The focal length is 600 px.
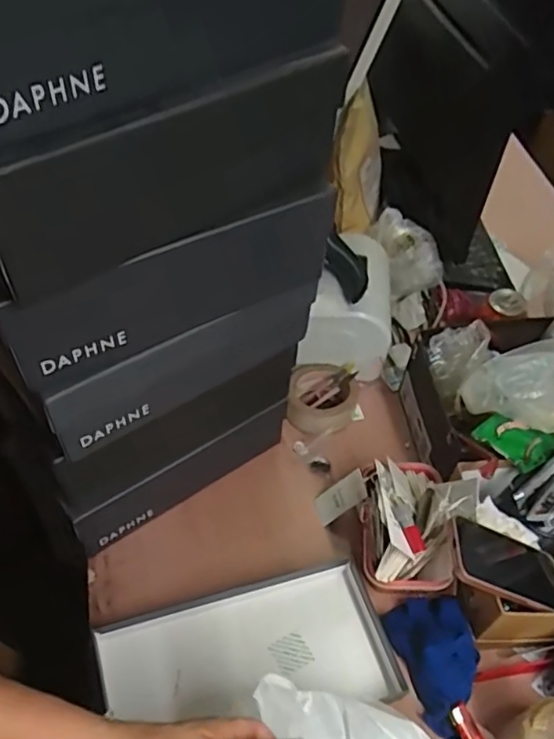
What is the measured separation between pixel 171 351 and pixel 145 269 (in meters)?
0.10

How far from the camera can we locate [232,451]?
764 mm

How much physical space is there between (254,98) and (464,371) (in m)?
0.42

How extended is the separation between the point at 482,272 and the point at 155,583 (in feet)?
2.49

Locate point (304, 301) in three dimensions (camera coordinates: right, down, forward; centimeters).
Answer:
(2.7, -6.2, 64.5)

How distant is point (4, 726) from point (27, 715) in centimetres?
1.4

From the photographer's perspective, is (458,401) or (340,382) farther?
(340,382)

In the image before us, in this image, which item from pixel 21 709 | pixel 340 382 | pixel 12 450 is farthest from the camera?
pixel 12 450

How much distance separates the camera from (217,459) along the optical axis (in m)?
0.75

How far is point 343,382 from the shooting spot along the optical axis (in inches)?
34.40

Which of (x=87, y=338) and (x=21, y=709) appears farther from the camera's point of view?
(x=87, y=338)

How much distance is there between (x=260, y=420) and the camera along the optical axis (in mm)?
764

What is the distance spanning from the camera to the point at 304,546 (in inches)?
27.64

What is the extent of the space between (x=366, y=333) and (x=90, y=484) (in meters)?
0.43

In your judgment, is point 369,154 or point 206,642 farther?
point 369,154

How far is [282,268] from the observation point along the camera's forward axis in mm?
582

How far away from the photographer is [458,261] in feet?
3.42

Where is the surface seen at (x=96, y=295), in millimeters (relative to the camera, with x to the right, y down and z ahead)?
(-139, -51, 481)

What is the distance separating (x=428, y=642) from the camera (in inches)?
23.29

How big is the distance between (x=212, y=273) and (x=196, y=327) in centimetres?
5.3

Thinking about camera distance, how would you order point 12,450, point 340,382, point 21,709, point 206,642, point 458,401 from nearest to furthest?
point 21,709, point 206,642, point 458,401, point 340,382, point 12,450

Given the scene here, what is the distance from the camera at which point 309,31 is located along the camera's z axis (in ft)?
1.59

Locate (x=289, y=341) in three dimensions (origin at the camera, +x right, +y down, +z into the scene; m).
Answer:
(0.013, -0.024, 0.685)
